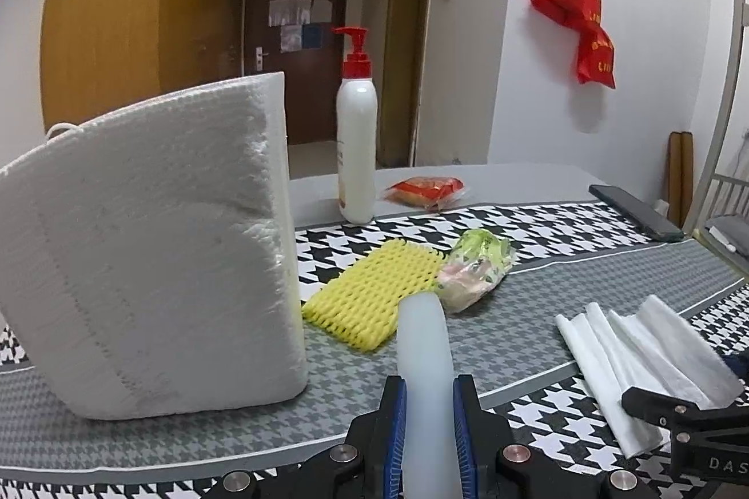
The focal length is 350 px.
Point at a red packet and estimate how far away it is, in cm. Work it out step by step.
Location: (426, 192)
Edges: (386, 193), (459, 193)
Span in the image = 459 - 386 = 73 px
Actual span ≈ 8.6 cm
Depth = focal length × actual span / span in the image = 350 × 8.6 / 73 = 41.2 cm
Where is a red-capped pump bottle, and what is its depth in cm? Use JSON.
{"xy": [357, 143], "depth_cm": 30.0}
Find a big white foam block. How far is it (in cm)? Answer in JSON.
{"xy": [140, 263], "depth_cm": 10.4}
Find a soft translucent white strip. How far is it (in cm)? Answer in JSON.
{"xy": [423, 355], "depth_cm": 13.3}
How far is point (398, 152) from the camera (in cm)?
274.4
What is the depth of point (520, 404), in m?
0.194
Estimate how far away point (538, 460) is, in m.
0.072
